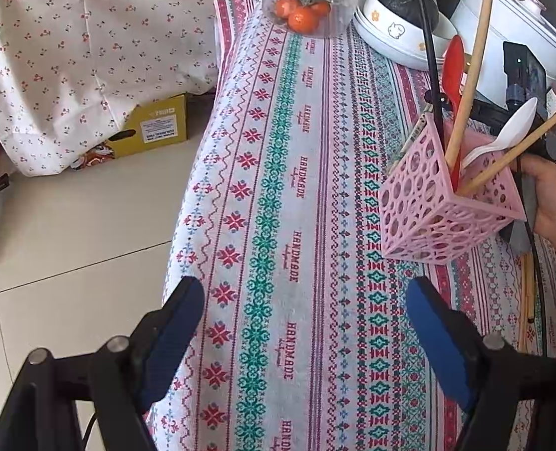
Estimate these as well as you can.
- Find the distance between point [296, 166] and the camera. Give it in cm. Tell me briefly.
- Point [296, 166] appears at a camera distance of 26.2 centimetres.
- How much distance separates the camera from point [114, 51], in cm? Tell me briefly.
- The estimated depth of point [114, 51] from the camera is 42.0 centimetres.
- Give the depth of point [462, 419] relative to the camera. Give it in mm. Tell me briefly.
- The depth of point [462, 419] is 185 millimetres.
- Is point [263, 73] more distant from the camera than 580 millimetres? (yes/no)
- No
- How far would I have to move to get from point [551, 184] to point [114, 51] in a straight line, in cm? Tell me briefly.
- Point [114, 51] lies at a distance from point [551, 184] of about 64.9 centimetres.
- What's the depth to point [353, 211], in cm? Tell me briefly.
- Measured from the camera, point [353, 211] is 25.8 centimetres away.
